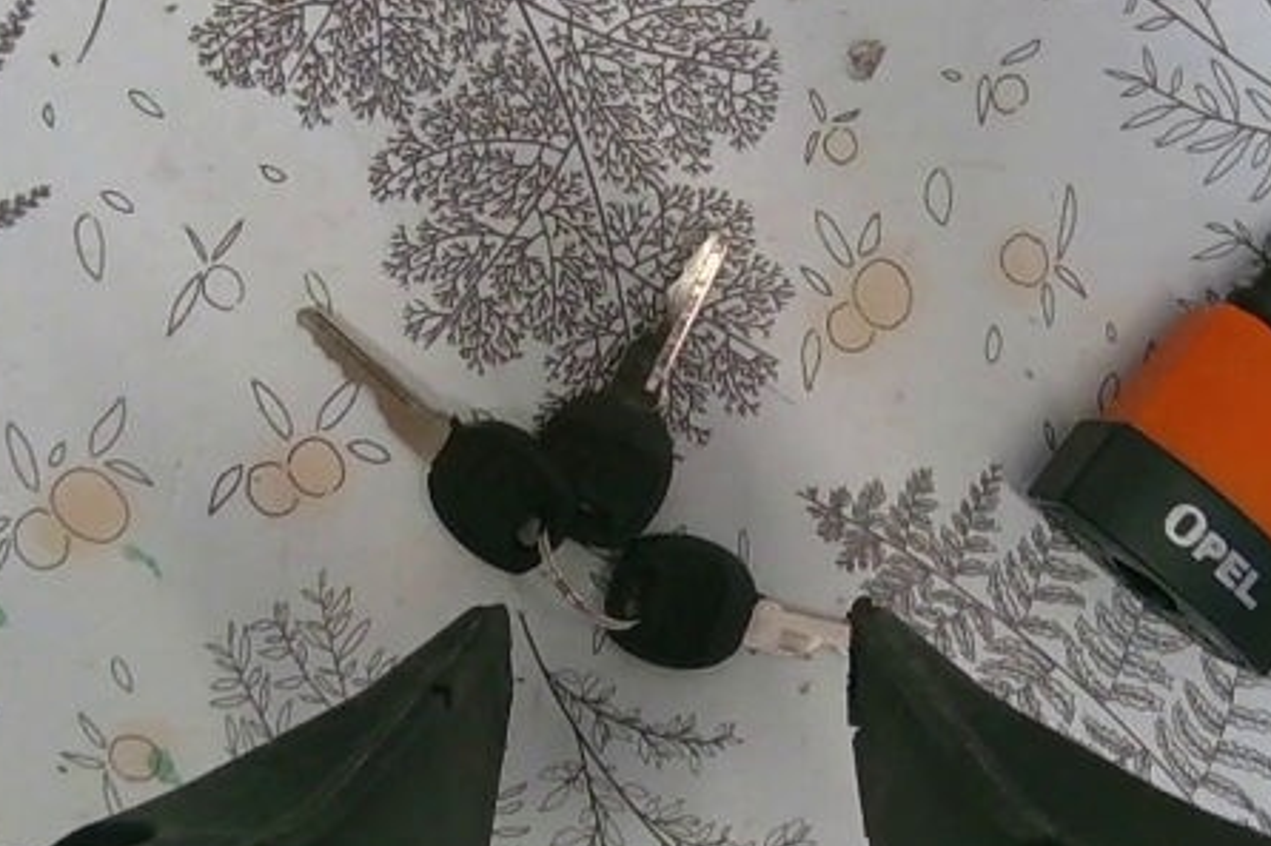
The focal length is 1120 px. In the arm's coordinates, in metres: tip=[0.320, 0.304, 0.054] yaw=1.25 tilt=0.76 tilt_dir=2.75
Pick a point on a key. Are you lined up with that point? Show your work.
Key: at (691, 593)
Where the gripper would land if lowered vertically: (667, 581)
Gap right in the image: about 0.004 m
Gap up in the image: about -0.002 m
Image right, in the arm's axes = (cos(yaw), sin(yaw)) = (cos(1.25), sin(1.25)) = (0.315, 0.949)
Image up, in the arm's axes = (-sin(yaw), cos(yaw)) = (-0.949, 0.315)
Move = gap right * image right + gap up * image up = 0.004 * (0.315, 0.949) + (-0.002) * (-0.949, 0.315) = (0.003, 0.003) m
Target = tip + move = (0.320, 0.304) + (0.003, 0.003) = (0.323, 0.307) m
Distance to move = sqrt(0.003^2 + 0.003^2) = 0.004 m
Lined up (within 0.02 m)? 0.004 < 0.02, so yes
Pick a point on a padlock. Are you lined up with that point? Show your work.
Padlock: at (1235, 471)
Where the gripper would land if lowered vertically: (667, 581)
Gap right in the image: about 0.085 m
Gap up in the image: about 0.020 m
Image right, in the arm's axes = (cos(yaw), sin(yaw)) = (cos(1.25), sin(1.25)) = (0.315, 0.949)
Image up, in the arm's axes = (-sin(yaw), cos(yaw)) = (-0.949, 0.315)
Move = gap right * image right + gap up * image up = 0.085 * (0.315, 0.949) + 0.020 * (-0.949, 0.315) = (0.008, 0.087) m
Target = tip + move = (0.320, 0.304) + (0.008, 0.087) = (0.328, 0.391) m
Distance to move = sqrt(0.008^2 + 0.087^2) = 0.087 m
Lined up (within 0.02 m)? 0.087 >= 0.02, so no
